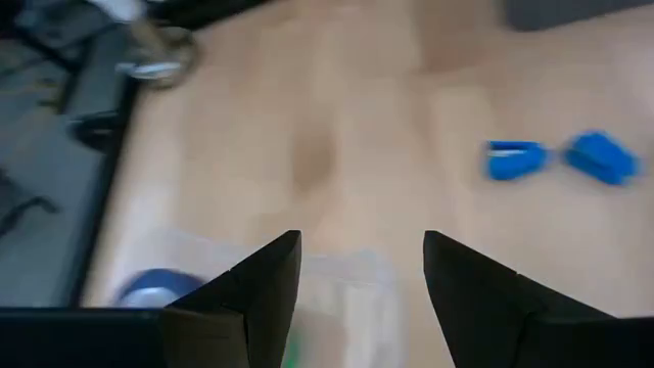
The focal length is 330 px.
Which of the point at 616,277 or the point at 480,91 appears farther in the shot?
the point at 480,91

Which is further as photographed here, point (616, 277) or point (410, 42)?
point (410, 42)

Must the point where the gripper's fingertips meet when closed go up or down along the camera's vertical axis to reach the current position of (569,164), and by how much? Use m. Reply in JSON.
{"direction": "up", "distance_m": 0.036}

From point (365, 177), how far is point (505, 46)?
0.174 m

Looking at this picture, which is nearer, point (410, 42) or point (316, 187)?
point (316, 187)

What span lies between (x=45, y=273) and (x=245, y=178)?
1.933m

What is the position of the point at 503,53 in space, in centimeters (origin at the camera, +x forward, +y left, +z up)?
(29.4, -15.5, 12.0)

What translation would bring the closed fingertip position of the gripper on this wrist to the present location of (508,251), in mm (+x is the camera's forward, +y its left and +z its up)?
(120, -114, -26)

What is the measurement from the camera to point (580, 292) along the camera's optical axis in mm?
206

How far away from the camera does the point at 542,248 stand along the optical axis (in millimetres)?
223

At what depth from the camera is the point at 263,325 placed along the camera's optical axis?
0.067 meters

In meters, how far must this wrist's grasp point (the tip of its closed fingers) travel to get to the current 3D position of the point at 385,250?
0.157

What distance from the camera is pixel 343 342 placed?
243mm

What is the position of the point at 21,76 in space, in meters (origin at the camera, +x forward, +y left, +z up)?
(2.690, 2.528, 0.915)

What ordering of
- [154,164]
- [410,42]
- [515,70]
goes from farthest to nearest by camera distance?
[154,164] > [410,42] > [515,70]

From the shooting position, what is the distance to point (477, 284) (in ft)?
0.237

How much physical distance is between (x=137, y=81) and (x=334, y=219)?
38.2 cm

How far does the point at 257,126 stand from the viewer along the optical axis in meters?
0.364

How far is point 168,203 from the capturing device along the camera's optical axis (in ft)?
1.192

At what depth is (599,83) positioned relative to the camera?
254 millimetres

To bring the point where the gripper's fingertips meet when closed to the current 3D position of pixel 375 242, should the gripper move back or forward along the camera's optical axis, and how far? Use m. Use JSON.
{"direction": "forward", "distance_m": 0.156}

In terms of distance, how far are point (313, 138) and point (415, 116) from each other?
100 millimetres

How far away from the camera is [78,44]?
102.27 inches

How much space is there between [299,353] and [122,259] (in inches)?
9.10

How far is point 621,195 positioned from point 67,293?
49.4cm

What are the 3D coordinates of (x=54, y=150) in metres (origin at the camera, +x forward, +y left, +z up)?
(2.088, 1.758, 0.235)

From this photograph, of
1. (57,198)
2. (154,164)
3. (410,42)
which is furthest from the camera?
(57,198)
